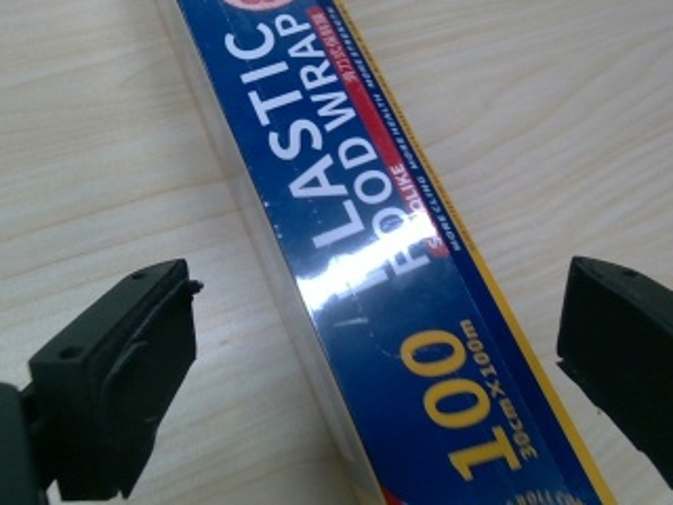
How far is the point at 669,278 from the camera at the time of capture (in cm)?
19.1

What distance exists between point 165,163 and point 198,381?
3.19 inches

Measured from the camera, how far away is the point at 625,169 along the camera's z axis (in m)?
0.206

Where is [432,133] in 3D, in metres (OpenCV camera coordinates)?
(0.041, -0.051, 0.195)

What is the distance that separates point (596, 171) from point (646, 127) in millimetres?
42

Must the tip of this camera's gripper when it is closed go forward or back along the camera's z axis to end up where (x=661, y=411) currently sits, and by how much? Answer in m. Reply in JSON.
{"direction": "back", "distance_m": 0.041}

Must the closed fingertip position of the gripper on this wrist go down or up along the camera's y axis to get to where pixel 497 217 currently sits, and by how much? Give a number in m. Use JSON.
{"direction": "up", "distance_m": 0.022}

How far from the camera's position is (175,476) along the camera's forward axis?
0.138 m

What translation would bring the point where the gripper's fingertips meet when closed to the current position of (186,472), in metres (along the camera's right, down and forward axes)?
(-0.055, 0.060, 0.025)

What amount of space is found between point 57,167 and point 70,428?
5.04 inches

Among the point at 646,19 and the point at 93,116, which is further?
the point at 646,19

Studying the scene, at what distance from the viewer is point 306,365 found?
0.155m

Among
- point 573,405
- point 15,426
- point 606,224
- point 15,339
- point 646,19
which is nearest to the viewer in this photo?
point 15,426

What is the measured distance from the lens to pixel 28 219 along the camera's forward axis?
15.4 cm

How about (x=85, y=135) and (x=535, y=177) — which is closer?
(x=85, y=135)

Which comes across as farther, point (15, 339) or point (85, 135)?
point (85, 135)

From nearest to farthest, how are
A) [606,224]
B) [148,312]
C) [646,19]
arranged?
[148,312]
[606,224]
[646,19]

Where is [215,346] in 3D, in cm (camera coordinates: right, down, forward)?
(-4.0, 3.1, 15.2)

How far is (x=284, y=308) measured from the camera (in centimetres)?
15.4

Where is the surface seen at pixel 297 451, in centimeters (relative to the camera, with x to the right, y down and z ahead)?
(-1.3, 6.4, 14.6)

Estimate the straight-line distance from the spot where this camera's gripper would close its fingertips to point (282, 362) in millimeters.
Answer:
56

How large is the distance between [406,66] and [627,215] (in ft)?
0.383

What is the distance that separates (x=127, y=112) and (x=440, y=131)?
12.7cm

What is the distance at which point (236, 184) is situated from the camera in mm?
167

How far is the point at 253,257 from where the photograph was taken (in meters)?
0.164

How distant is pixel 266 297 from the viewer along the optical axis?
0.160 metres
